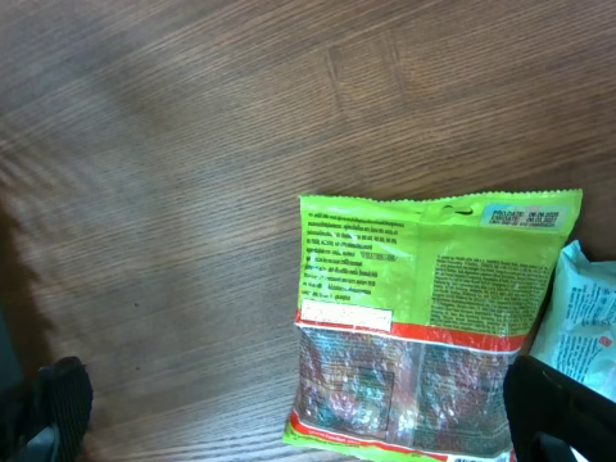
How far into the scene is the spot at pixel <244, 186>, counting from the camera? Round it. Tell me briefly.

Its depth is about 26 centimeters.

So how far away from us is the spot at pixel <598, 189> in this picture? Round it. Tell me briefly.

It's 23 centimeters away.

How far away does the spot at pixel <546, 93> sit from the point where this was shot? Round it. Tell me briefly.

It's 23 centimeters away.

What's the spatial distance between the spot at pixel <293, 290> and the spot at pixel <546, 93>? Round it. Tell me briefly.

The distance is about 18 centimeters.

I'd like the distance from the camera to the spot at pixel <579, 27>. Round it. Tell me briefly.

Around 22 centimeters.

